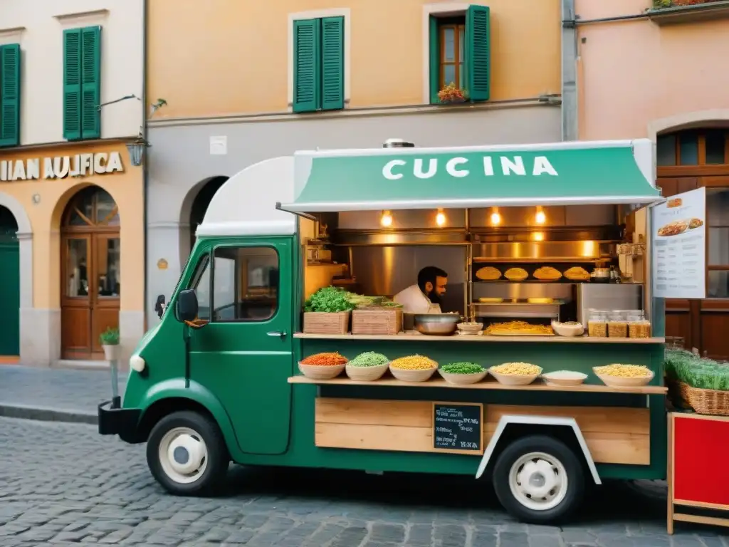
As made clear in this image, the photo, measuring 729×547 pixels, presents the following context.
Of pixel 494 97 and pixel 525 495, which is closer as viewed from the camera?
pixel 525 495

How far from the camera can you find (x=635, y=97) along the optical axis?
10.3 metres

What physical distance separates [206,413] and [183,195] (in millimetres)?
7444

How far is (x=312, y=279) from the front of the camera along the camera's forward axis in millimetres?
6328

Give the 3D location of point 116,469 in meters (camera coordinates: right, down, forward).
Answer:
(-2.54, 2.01, 6.86)

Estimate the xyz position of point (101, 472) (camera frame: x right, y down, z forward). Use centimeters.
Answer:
(-265, 201, 676)

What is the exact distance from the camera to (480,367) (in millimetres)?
5395

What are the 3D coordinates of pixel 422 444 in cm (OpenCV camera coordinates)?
(48, 140, 550)

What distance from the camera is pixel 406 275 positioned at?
9797 millimetres

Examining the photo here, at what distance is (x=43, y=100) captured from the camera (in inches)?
541

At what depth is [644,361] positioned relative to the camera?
5270 millimetres

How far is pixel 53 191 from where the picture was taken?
44.9ft

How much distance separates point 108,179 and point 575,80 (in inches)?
349

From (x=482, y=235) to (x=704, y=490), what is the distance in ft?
16.4

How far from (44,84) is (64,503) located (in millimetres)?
10713

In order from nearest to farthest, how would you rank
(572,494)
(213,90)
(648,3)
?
(572,494) < (648,3) < (213,90)

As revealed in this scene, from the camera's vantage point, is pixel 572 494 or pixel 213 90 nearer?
pixel 572 494

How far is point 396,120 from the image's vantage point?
457 inches

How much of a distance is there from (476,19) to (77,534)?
9.59 m

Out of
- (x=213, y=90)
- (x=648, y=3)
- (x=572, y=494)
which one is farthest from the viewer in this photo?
(x=213, y=90)

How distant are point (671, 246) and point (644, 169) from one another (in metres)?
0.69

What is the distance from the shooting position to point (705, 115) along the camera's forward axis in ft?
32.7
